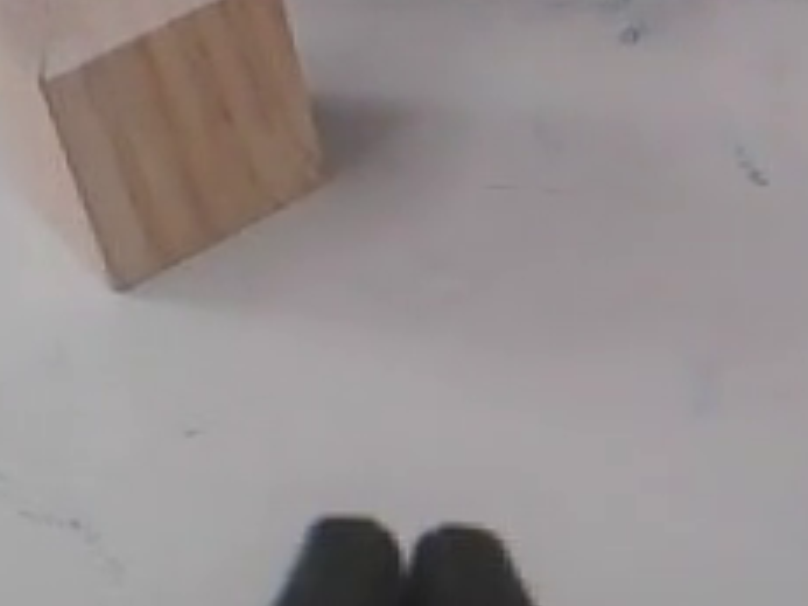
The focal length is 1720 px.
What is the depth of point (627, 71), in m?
0.442
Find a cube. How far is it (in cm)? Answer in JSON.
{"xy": [134, 40], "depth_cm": 37.5}
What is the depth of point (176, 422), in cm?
36.7
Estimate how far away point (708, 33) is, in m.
0.450
